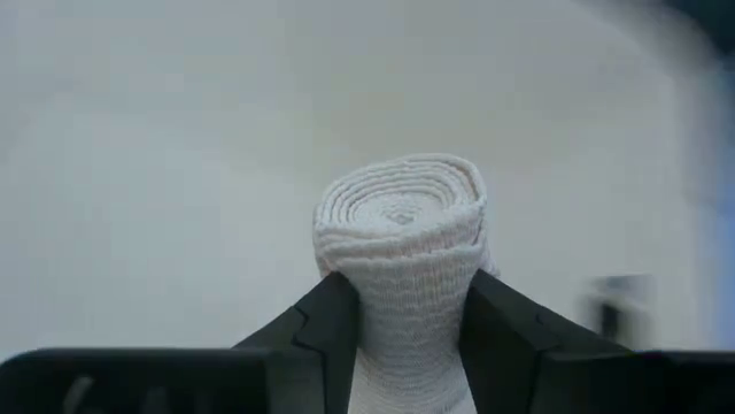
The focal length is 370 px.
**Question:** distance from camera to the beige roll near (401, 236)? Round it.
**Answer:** 9 cm.

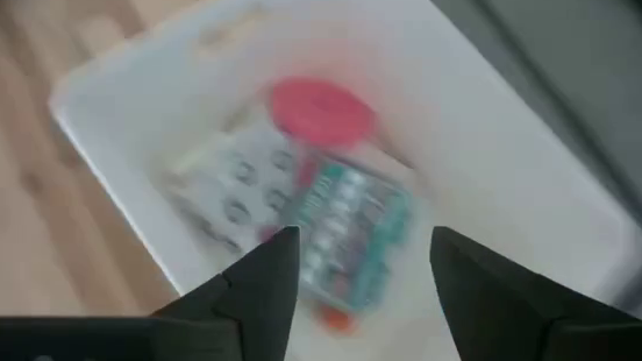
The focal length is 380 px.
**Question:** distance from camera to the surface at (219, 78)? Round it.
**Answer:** 37 cm.

